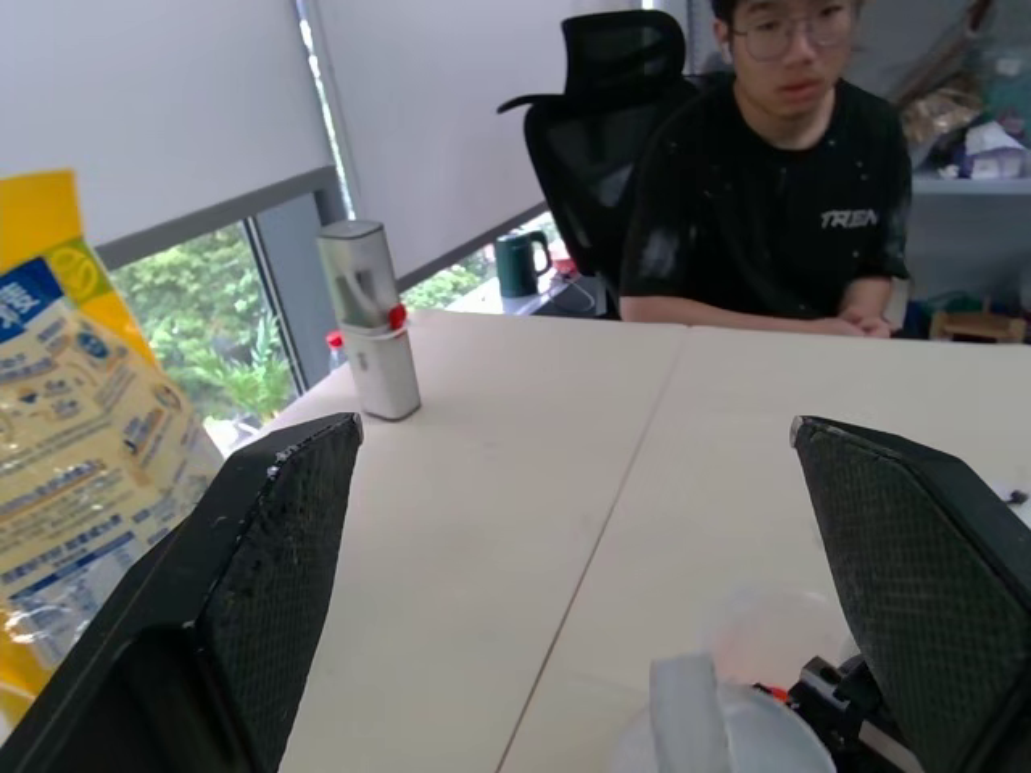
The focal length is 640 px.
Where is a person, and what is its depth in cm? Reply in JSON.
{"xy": [774, 177], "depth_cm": 90.1}
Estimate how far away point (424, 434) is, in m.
0.594
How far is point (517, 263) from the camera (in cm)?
161.0
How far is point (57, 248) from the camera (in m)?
0.390
